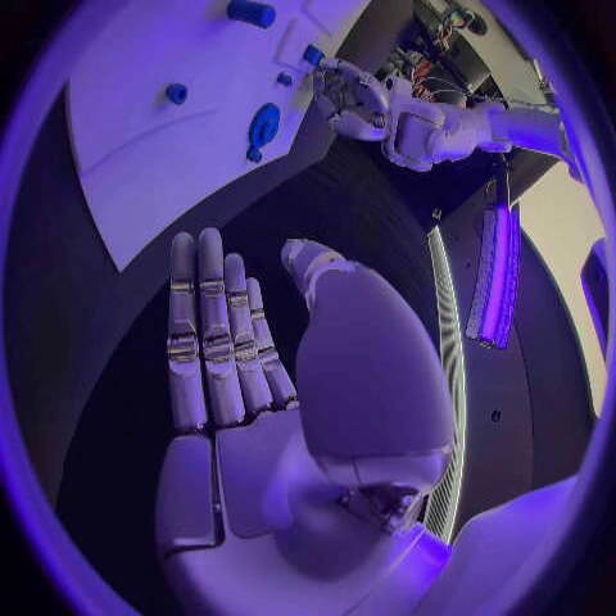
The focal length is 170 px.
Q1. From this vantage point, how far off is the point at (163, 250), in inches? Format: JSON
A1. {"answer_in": 7.9}

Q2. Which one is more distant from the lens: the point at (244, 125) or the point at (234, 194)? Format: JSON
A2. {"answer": "point at (234, 194)"}

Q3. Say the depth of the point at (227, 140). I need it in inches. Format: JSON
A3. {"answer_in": 6.8}

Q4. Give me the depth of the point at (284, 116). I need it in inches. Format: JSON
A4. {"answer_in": 9.2}

